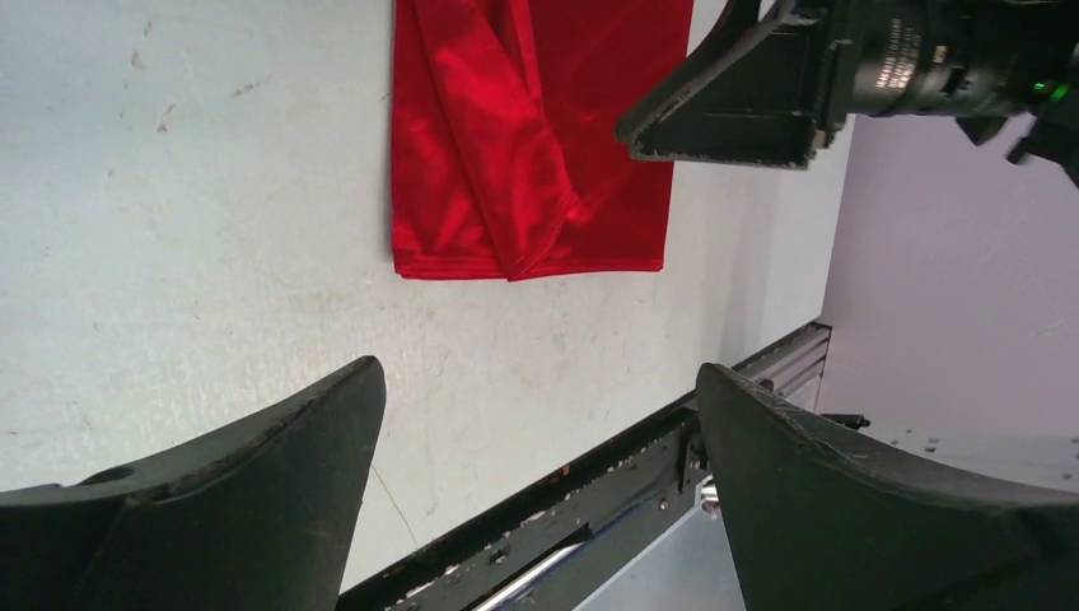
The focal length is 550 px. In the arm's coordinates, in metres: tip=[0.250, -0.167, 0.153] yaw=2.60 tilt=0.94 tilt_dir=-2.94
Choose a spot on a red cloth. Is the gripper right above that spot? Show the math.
Red cloth: at (526, 200)
Going straight down, the gripper lands at: (311, 280)
Error right in the picture ≈ 0.109 m
Error up in the picture ≈ 0.028 m
Picture right, in the arm's axes = (cos(yaw), sin(yaw)) = (cos(2.60), sin(2.60)) = (-0.857, 0.516)
Picture up, in the arm's axes = (-sin(yaw), cos(yaw)) = (-0.516, -0.857)
Move = error right * picture right + error up * picture up = 0.109 * (-0.857, 0.516) + 0.028 * (-0.516, -0.857) = (-0.108, 0.032) m
Target = tip + move = (0.250, -0.167) + (-0.108, 0.032) = (0.142, -0.135) m
Length of the move = sqrt((-0.108)^2 + 0.032^2) = 0.113 m
Lined up (within 0.02 m)? 0.113 >= 0.02, so no
